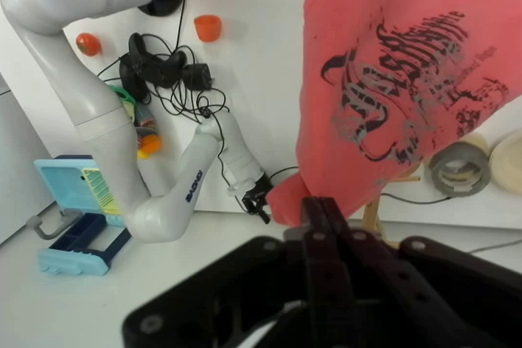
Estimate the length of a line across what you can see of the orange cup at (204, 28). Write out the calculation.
Physical span ≈ 5.5 cm
Edge pixels: (195, 28), (221, 28)
Span in pixels = 221 - 195 = 26 px
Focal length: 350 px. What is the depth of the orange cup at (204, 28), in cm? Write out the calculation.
Distance from the camera = focal length · physical span / span in pixels = 350 · 5.5 / 26 = 74.0 cm
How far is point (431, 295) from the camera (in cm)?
9.0
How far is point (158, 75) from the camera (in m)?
0.88
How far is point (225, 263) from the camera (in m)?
0.11
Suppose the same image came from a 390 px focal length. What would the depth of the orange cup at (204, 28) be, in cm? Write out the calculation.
Distance from the camera = focal length · physical span / span in pixels = 390 · 5.5 / 26 = 82.5 cm
